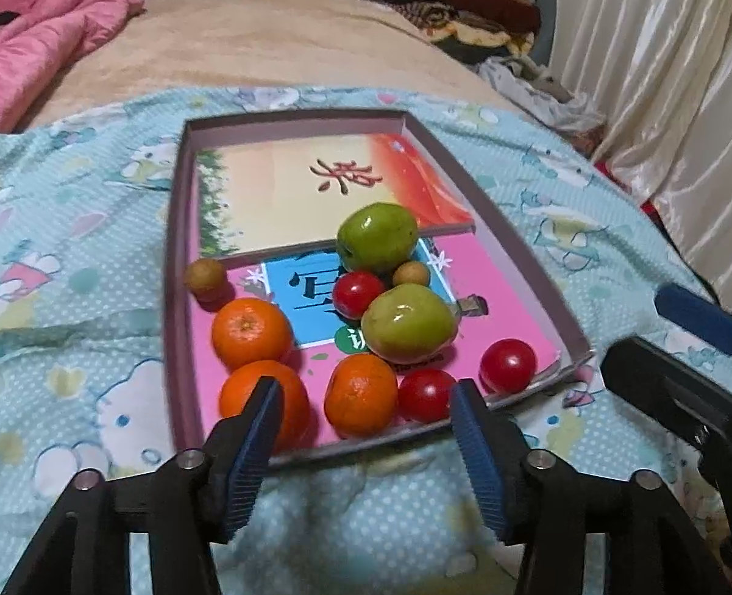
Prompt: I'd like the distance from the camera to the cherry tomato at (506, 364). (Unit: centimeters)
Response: 18.6 centimetres.

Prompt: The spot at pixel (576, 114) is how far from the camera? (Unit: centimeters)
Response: 107.5 centimetres.

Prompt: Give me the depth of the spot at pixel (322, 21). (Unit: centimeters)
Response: 75.0 centimetres.

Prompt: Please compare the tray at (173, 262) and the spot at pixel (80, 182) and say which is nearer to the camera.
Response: The tray at (173, 262).

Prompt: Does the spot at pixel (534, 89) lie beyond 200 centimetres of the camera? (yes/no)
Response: No.

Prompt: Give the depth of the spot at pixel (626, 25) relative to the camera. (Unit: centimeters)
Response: 98.4 centimetres.

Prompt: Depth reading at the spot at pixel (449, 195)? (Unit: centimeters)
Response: 30.2 centimetres.

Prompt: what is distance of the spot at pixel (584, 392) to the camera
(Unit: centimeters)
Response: 20.6 centimetres.

